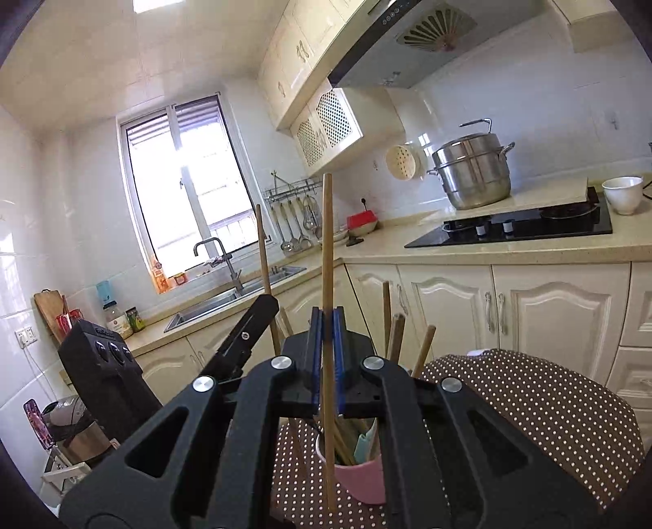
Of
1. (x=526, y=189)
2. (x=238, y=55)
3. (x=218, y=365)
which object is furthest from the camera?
(x=238, y=55)

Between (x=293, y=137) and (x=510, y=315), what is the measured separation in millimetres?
1772

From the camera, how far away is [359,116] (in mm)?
1127

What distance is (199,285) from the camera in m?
1.458

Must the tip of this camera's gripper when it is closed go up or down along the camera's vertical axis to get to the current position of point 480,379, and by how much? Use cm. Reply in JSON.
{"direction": "down", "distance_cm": 15.6}

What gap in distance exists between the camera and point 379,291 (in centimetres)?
107.6

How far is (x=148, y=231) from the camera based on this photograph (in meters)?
1.399

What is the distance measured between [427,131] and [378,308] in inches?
37.03

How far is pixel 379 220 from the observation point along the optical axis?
1782mm

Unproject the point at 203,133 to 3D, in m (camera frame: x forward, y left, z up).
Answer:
(1.580, 0.938, 0.889)

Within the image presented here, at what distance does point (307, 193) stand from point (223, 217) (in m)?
0.630

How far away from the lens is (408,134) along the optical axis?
1246 millimetres

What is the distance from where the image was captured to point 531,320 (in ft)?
1.537

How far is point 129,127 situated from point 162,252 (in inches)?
41.57

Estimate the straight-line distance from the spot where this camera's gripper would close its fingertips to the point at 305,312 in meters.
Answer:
1.076

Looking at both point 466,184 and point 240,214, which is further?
point 240,214

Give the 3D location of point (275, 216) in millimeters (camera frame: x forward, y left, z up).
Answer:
(1687, 359, 240)

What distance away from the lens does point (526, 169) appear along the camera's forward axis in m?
0.753

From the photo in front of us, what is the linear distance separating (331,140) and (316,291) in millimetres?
864

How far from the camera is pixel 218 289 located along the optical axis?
4.873ft

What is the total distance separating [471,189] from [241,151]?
5.032 ft

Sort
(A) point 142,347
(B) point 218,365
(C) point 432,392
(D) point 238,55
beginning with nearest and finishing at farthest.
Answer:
(C) point 432,392 < (B) point 218,365 < (A) point 142,347 < (D) point 238,55

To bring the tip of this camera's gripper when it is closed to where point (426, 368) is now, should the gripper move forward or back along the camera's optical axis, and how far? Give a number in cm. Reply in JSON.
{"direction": "forward", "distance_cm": 24.6}

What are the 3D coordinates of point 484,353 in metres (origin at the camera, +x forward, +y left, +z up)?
(0.345, -0.270, -0.177)

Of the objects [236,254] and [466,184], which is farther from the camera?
[236,254]

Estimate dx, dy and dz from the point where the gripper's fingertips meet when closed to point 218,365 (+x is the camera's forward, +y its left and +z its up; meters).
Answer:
(-0.023, 0.055, -0.020)
